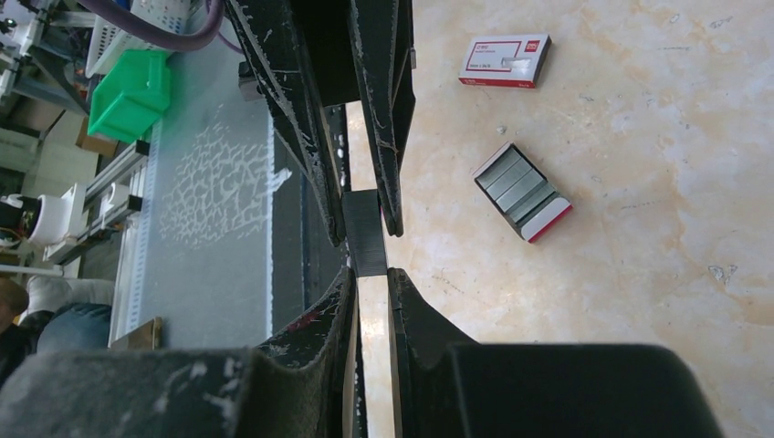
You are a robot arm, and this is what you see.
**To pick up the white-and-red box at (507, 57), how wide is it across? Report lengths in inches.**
I'd put it at 1.7 in.

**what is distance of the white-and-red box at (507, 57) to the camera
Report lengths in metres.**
Looks like 0.316 m.

